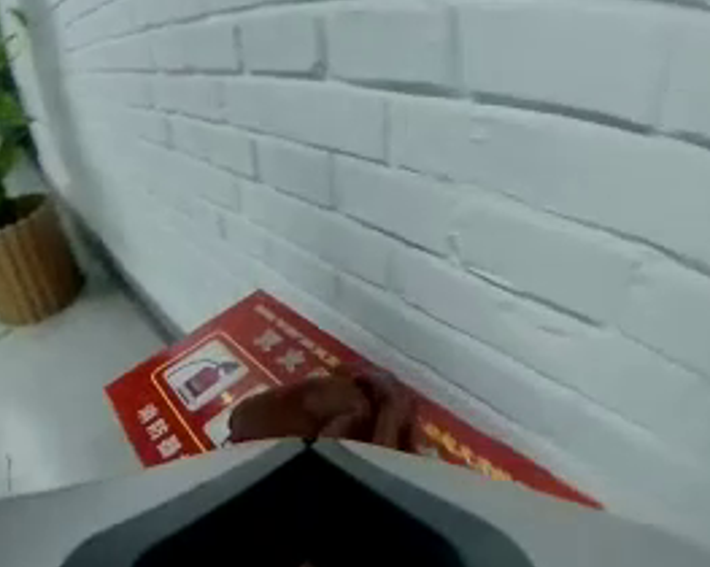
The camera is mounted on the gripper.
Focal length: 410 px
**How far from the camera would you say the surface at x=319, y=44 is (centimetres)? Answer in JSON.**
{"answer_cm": 29.1}

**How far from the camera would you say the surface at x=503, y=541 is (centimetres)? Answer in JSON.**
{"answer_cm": 6.5}

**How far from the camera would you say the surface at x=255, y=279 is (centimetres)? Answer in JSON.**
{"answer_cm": 53.5}

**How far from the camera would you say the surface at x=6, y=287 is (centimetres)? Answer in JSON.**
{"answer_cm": 114.5}

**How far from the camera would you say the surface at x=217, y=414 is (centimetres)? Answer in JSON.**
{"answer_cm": 27.7}

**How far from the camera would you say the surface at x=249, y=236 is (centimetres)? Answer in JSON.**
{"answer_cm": 49.2}

